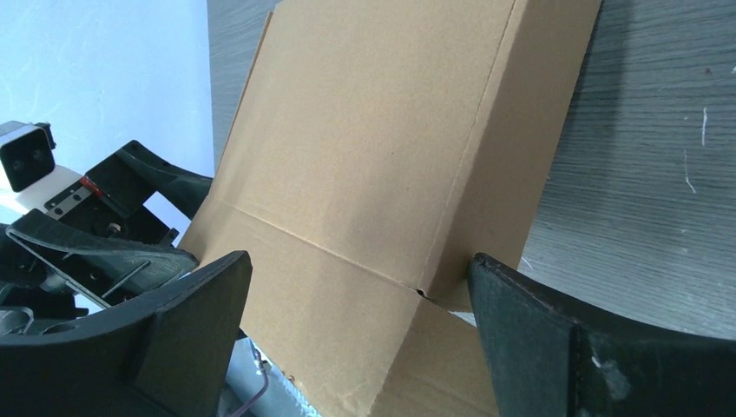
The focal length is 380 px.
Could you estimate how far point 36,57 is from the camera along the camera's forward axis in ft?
1.990

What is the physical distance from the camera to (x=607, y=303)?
0.207m

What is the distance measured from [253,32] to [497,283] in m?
0.534

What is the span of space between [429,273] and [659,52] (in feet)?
0.517

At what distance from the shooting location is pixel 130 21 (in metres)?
0.677

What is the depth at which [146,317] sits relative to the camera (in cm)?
8.1

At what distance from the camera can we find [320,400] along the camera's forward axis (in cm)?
15.2

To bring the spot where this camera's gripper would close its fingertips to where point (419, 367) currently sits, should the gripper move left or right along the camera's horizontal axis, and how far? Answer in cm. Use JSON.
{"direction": "right", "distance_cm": 2.3}

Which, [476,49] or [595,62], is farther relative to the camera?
[595,62]

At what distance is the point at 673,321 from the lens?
184 mm

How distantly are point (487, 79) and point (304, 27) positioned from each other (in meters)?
0.184

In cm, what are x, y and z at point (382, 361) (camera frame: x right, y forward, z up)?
(0.7, 13.8, -5.5)

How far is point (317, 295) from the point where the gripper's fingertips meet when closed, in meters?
0.039

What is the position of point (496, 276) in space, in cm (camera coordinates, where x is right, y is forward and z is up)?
(4.1, 11.7, -2.0)

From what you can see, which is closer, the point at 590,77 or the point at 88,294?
the point at 590,77

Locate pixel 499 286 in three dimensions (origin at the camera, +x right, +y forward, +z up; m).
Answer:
(0.041, 0.114, -0.022)

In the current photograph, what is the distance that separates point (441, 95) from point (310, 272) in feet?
0.338

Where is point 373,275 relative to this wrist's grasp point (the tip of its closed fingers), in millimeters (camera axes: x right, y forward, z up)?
(7, 7, -8)

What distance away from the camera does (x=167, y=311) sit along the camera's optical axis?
0.087 metres

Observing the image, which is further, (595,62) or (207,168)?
(207,168)

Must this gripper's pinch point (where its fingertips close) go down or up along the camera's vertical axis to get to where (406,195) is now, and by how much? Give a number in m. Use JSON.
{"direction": "up", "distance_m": 0.026}

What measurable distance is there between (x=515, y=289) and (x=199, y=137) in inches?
32.02

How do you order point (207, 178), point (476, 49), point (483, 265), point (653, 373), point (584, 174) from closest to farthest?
1. point (653, 373)
2. point (483, 265)
3. point (476, 49)
4. point (584, 174)
5. point (207, 178)

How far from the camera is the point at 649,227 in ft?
0.616

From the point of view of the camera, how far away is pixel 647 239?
18.9cm

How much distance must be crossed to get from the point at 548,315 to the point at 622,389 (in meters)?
0.024

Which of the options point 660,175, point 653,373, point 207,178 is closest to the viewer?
point 653,373
